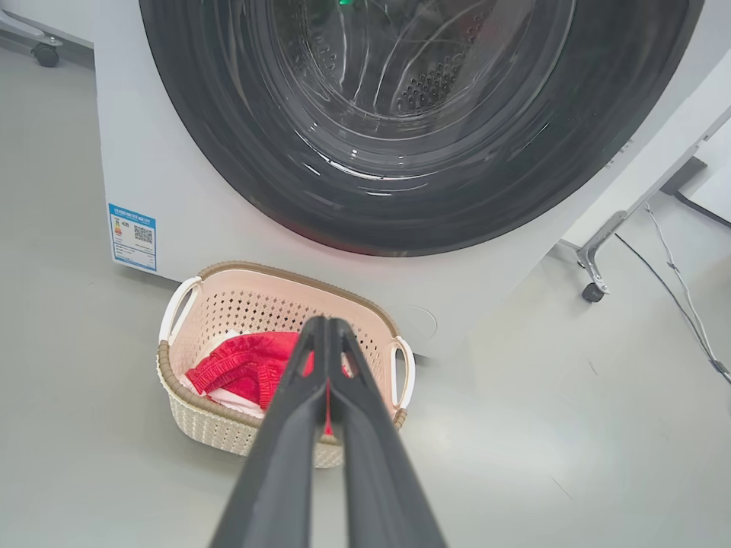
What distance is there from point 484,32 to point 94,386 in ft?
1.870

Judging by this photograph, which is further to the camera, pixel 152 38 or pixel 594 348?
pixel 594 348

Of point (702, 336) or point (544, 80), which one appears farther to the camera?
point (702, 336)

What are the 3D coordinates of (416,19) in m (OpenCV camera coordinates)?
(0.047, -0.242, 0.367)

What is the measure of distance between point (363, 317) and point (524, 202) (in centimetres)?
24.7

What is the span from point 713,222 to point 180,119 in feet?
12.456

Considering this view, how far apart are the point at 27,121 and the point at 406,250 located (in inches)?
32.93

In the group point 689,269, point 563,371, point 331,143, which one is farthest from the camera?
point 689,269

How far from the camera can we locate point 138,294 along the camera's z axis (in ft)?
1.743

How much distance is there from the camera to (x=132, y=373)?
1.464 feet

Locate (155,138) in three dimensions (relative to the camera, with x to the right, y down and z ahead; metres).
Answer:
(-0.235, -0.152, 0.405)

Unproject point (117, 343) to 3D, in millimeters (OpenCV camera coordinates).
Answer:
(-330, 93, 465)

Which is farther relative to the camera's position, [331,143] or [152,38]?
[331,143]

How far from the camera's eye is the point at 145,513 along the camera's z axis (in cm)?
35.2

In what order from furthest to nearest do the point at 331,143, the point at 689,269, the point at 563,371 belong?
the point at 689,269 > the point at 563,371 > the point at 331,143

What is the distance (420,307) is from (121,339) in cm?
42.2

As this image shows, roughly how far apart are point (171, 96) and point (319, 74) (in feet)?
0.497

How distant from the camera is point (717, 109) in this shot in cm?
90.0

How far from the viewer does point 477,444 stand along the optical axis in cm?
59.8

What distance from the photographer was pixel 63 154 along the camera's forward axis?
0.681 meters

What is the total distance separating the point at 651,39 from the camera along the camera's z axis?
306 millimetres

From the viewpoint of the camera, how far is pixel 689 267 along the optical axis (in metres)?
1.806

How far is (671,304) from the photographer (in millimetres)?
1393
